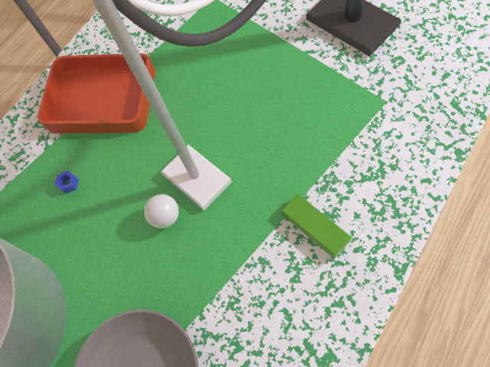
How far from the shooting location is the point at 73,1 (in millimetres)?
1674

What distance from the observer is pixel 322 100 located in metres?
0.647

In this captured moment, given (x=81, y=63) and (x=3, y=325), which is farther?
(x=81, y=63)

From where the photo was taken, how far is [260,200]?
23.53 inches

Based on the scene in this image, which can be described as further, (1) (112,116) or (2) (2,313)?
(1) (112,116)

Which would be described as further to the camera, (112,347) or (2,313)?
(2,313)

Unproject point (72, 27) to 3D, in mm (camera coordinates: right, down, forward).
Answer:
(-604, -547, 1624)

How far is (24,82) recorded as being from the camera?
154.9cm

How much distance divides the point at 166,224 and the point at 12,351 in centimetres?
21.0

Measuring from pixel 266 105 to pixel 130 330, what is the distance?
345 millimetres

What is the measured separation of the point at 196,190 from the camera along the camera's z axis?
59.8 centimetres

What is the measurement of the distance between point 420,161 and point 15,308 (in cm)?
49.5

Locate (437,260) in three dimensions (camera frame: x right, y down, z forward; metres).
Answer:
(0.475, 0.190, 1.147)

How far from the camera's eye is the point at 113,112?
0.680m

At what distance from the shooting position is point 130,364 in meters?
0.532

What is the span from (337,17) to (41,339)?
0.577 metres

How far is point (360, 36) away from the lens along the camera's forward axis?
0.665 m

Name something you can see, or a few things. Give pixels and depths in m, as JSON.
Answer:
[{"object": "tray", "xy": [94, 95], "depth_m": 0.696}, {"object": "block", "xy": [316, 225], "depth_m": 0.557}]
